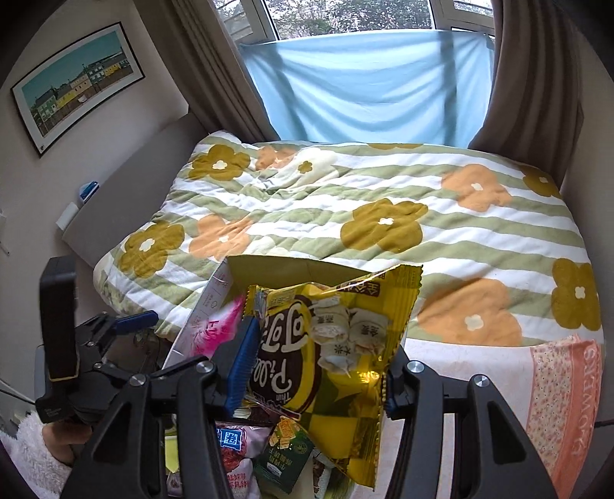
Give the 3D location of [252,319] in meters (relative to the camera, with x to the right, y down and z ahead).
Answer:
(-0.027, 0.029, 0.113)

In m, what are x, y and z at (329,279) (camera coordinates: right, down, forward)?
(0.026, 0.022, 0.288)

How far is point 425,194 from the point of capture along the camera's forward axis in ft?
2.316

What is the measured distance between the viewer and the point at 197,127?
3.794 feet

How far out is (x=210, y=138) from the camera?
42.59 inches

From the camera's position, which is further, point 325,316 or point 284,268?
point 284,268

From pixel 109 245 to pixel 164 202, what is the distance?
1.139 ft

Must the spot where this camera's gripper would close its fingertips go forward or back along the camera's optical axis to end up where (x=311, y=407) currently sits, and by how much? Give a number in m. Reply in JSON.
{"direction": "back", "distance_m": 0.036}

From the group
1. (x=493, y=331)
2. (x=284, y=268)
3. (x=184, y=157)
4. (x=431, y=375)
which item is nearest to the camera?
(x=431, y=375)

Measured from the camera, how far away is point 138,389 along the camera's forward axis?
0.060m

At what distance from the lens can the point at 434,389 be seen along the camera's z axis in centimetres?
6.4

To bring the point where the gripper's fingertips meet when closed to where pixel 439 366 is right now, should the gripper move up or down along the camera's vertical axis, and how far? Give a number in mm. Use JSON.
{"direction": "down", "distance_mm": 111}

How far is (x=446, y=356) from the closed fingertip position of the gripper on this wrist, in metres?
0.262

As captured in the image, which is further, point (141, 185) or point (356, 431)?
point (141, 185)

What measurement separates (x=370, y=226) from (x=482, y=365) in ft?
1.691

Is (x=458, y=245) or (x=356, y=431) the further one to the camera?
(x=458, y=245)

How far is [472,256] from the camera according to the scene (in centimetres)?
52.3

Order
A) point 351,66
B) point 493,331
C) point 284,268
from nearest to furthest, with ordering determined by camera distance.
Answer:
point 284,268, point 493,331, point 351,66

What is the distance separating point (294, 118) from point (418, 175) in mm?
867

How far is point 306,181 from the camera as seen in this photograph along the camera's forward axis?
903mm

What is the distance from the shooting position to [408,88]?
871 mm

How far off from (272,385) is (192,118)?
153.7 cm

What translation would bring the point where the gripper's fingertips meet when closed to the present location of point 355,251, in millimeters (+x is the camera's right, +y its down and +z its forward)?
(132, -63, 523)

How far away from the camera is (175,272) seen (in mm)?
732

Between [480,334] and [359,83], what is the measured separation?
121.7 centimetres

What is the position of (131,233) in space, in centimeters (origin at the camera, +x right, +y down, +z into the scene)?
(-80.2, -12.5, 85.2)

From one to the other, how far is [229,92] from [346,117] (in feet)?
2.216
